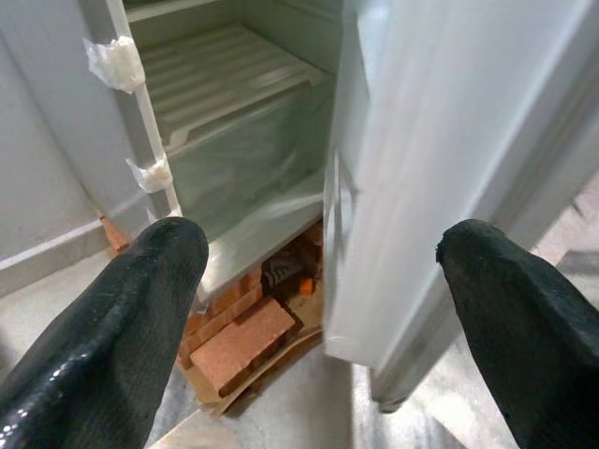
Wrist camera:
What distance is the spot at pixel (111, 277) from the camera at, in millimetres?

69 mm

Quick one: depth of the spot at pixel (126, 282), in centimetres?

6.7 cm

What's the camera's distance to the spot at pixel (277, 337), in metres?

0.798 m

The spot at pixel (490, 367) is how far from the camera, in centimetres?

8.2 cm

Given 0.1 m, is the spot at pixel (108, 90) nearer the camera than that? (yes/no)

no

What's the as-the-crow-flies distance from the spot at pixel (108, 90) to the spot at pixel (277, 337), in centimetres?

60.2 cm

